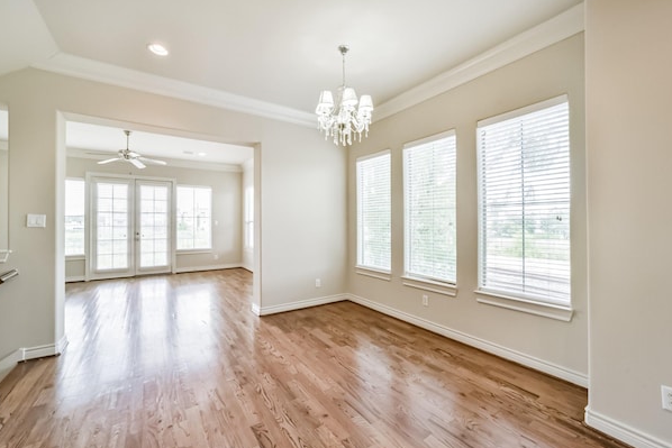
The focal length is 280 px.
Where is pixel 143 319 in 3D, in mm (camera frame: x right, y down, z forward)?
(-2595, 1278, 3824)

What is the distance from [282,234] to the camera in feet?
13.6

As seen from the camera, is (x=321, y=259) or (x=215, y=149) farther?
(x=215, y=149)

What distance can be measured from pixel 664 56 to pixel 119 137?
22.9ft

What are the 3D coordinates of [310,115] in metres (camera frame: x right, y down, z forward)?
(-0.38, -1.63, 4.19)

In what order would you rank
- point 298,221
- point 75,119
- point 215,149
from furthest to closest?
point 215,149
point 298,221
point 75,119

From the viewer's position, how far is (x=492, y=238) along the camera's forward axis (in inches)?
111

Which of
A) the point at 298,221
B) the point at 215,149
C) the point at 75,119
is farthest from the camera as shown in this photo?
the point at 215,149

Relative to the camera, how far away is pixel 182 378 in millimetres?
2392

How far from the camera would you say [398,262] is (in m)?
3.87

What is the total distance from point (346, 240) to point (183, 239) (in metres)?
4.82

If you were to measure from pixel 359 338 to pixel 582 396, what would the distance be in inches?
74.7

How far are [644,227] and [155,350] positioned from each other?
4.01 meters

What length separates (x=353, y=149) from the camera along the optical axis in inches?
182

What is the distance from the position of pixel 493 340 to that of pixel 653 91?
88.3 inches

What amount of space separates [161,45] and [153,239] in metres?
5.57

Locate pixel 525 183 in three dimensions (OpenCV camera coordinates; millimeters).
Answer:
(1695, -367, 2555)

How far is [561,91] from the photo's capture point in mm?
2312

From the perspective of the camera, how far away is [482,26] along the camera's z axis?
2353 mm

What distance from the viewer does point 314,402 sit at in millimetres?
2085

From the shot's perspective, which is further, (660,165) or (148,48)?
(148,48)

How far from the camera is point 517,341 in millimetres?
2614
